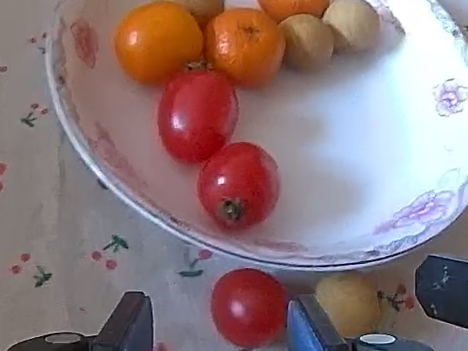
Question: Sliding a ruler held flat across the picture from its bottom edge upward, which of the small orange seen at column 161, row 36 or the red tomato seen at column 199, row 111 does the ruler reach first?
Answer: the red tomato

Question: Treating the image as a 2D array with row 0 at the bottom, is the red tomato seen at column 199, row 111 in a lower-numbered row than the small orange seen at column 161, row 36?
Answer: yes

